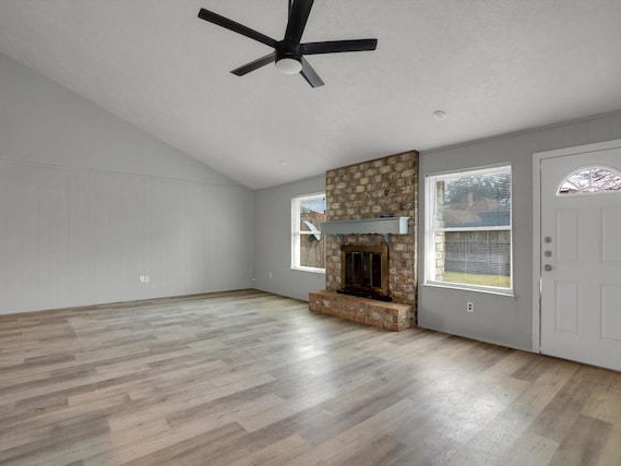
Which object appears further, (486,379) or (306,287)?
(306,287)

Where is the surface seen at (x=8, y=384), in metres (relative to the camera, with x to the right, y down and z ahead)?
(-2.53, 1.27, 2.87)

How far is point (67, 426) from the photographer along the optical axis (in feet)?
7.37

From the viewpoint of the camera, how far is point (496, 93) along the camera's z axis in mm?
3228

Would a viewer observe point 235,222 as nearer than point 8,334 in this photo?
No

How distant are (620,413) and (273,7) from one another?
4225mm

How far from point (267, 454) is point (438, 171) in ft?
12.5

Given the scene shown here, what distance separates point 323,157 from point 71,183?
14.1 ft

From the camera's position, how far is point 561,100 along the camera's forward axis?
10.2ft

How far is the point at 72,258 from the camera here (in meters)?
5.76

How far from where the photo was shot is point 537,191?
355cm

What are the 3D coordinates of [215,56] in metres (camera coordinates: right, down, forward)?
(-1.08, -2.01, 3.85)

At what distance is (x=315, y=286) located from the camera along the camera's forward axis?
6.33m

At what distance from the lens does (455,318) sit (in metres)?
4.22

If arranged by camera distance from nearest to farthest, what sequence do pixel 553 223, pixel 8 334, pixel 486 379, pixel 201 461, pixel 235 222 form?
pixel 201 461 → pixel 486 379 → pixel 553 223 → pixel 8 334 → pixel 235 222

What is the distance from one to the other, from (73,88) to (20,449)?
559 centimetres

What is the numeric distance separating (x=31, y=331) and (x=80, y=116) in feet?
11.7

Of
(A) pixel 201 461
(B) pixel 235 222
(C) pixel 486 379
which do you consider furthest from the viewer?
(B) pixel 235 222

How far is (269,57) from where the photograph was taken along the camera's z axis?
243cm

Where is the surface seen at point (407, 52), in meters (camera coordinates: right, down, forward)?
(0.90, -1.65, 3.06)

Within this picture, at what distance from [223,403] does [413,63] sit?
11.1 ft

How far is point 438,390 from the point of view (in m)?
2.71

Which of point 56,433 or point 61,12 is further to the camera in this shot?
point 61,12
